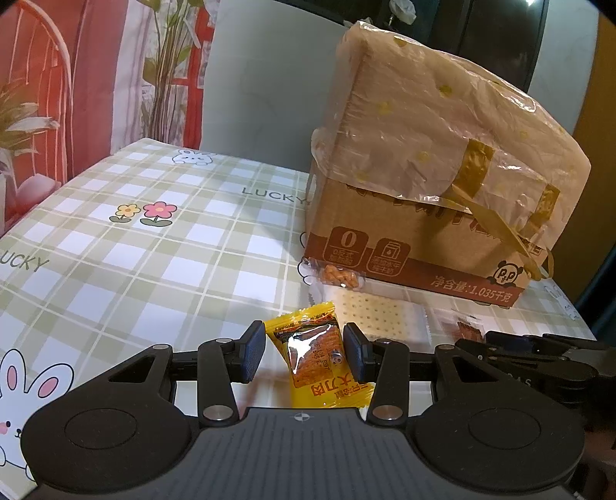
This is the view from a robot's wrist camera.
What's the front-to-back distance from the yellow snack packet at pixel (320, 365) to the cardboard box at pixel (416, 231), relative to the camera?
11 cm

Please report how much more distance separates the camera from the brown snack packet at pixel (467, 327) than from the point at (387, 328).
5 cm

Compute the depth difference, the point at (173, 167) minus the point at (378, 424).
34 cm

So how much further back is the point at (290, 164) than the checked tablecloth at pixel (154, 250), then?
128 cm

What's the camera's distance to the point at (305, 13)?
96 cm

The brown snack packet at pixel (467, 327) and the point at (247, 157): distance?
127 cm

Could you figure out which of the point at (247, 157) and the point at (526, 114) is farther away?
the point at (247, 157)

how far the point at (290, 164) from the checked tablecloth at pixel (154, 250)
138 cm

